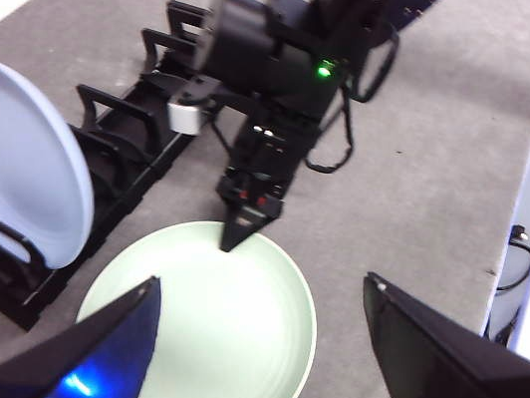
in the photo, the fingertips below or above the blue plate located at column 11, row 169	below
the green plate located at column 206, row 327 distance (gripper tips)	0.290 metres
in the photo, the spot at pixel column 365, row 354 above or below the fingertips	below
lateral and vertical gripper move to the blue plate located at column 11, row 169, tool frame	0.238 metres left; 0.053 metres down
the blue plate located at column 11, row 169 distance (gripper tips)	0.385 metres
